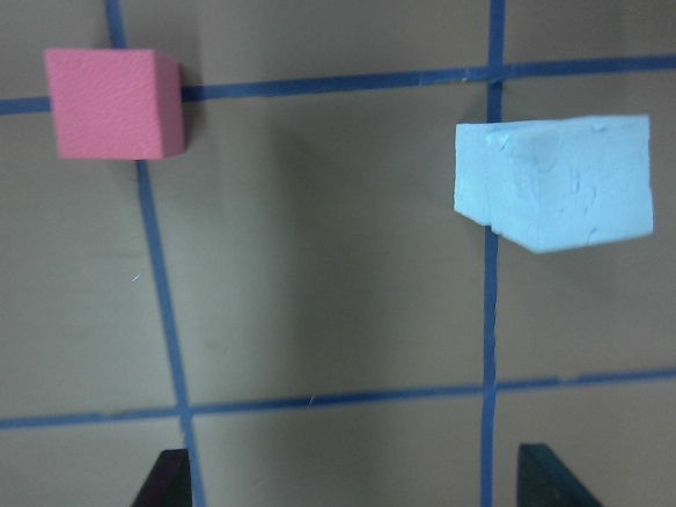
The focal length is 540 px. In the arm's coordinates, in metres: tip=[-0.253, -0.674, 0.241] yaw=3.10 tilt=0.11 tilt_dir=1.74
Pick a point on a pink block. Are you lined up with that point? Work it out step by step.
Pink block: pixel (116, 98)
Where the gripper would land: (320, 274)
Error right in the picture: about -0.114 m
Error up in the picture: about 0.120 m
Picture right, in the arm's axes = (cos(yaw), sin(yaw)) = (cos(3.10), sin(3.10)) = (-0.999, 0.042)
Picture up, in the arm's axes = (-sin(yaw), cos(yaw)) = (-0.042, -0.999)
Move = error right * picture right + error up * picture up = -0.114 * (-0.999, 0.042) + 0.120 * (-0.042, -0.999) = (0.109, -0.125) m
Goal = tip + move = (-0.253, -0.674) + (0.109, -0.125) = (-0.144, -0.799) m
Length of the move = sqrt(0.109^2 + (-0.125)^2) = 0.166 m
Lined up (within 0.02 m)? 0.166 >= 0.02, so no
